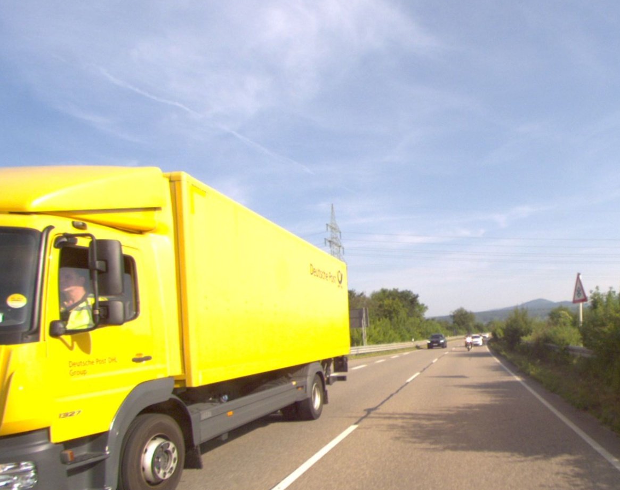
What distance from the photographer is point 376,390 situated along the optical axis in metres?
14.6

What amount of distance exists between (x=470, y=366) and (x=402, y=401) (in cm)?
1195

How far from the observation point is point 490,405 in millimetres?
9916

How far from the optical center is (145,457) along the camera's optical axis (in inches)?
193

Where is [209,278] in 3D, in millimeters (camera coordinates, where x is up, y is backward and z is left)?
(-413, -6118, 1030)

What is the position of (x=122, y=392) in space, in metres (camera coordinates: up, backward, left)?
(-1.32, -4.77, 1.55)

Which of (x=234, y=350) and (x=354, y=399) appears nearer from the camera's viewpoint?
(x=234, y=350)

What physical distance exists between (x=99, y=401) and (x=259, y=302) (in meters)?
3.00

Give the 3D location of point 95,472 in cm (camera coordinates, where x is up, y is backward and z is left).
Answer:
(-192, -451, 172)

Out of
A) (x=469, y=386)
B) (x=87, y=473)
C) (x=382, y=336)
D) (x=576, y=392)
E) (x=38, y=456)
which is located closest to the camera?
(x=38, y=456)

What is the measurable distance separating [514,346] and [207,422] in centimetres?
2887

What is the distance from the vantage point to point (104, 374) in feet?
15.3

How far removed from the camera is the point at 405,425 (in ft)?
27.9

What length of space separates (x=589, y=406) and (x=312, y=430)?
5197 millimetres

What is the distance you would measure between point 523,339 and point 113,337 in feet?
88.7

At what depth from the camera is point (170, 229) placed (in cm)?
578

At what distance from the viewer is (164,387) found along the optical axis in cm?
529

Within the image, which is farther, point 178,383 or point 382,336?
point 382,336

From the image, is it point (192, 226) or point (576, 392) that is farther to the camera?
point (576, 392)

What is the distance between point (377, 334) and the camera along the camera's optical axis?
2024 inches

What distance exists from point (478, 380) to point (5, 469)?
13488mm

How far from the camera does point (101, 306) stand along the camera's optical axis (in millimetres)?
4490

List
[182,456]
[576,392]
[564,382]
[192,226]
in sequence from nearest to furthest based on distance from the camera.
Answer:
[182,456] < [192,226] < [576,392] < [564,382]
